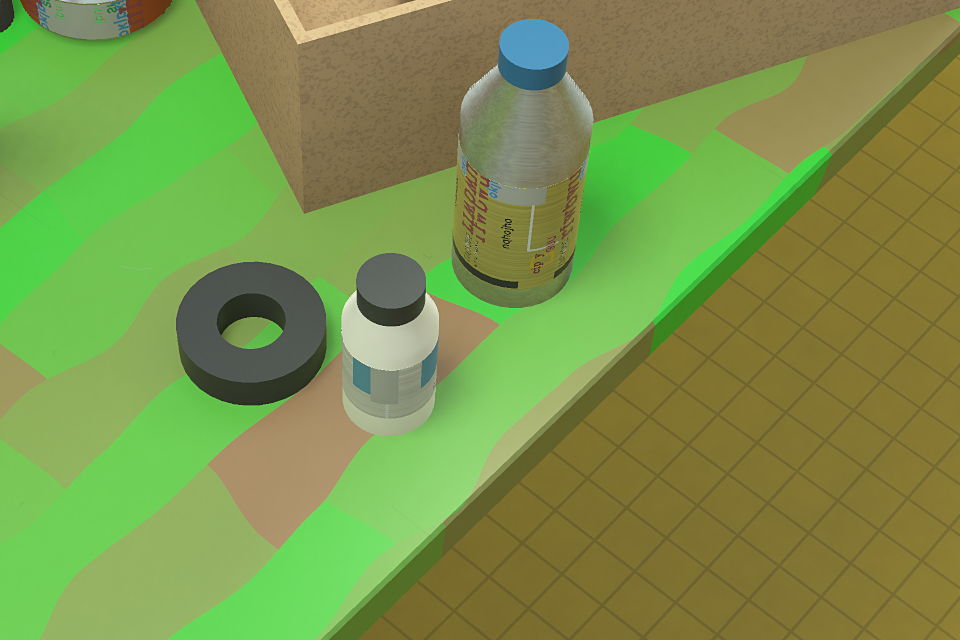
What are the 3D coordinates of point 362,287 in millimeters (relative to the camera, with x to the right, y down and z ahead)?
(-50, -14, 832)

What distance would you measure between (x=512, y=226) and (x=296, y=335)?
0.112 meters

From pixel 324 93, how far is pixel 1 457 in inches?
8.74

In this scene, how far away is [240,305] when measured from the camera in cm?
92.1

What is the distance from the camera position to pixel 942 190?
2.066 metres

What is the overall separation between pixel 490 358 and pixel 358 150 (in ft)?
0.401

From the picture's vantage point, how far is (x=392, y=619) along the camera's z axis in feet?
5.699

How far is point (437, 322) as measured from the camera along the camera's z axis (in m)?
0.856

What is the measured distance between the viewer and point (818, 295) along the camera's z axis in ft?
6.480

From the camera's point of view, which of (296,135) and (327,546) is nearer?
(327,546)

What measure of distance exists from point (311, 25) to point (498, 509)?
0.843 m

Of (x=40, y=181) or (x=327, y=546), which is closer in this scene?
(x=327, y=546)

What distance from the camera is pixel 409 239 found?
37.93 inches

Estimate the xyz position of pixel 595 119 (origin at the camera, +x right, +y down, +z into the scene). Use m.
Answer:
(0.060, -0.104, 1.013)

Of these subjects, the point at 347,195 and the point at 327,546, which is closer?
the point at 327,546

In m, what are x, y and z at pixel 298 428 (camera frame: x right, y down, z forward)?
(-0.083, 0.050, 0.895)

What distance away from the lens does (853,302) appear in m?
1.972

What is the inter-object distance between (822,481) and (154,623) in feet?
3.650

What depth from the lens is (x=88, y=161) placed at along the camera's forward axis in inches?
38.68

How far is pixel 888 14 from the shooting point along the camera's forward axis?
1054 mm

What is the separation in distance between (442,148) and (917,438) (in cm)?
102.4
